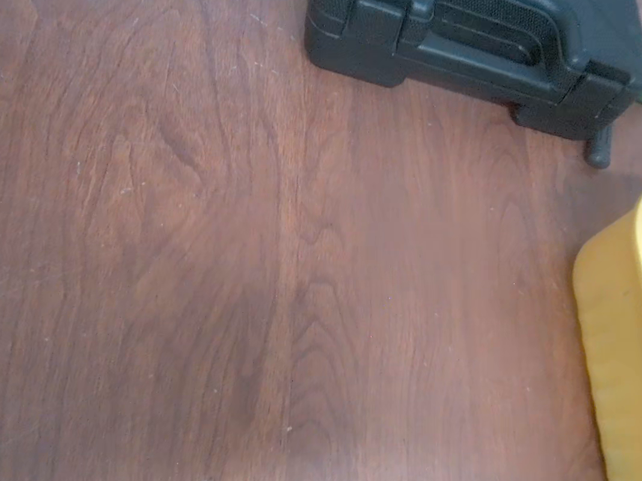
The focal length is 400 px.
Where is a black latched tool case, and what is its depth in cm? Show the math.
Position in the image: (487, 6)
Opposite edges: (306, 27), (641, 27)
Size in pixels = 641 - 306 = 335 px
True size ≈ 22.6 cm
Distance from the camera = focal length · true size / size in pixels = 400 · 22.6 / 335 = 27.0 cm
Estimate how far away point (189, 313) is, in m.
0.210
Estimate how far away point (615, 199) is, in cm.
31.4
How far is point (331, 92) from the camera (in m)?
0.273
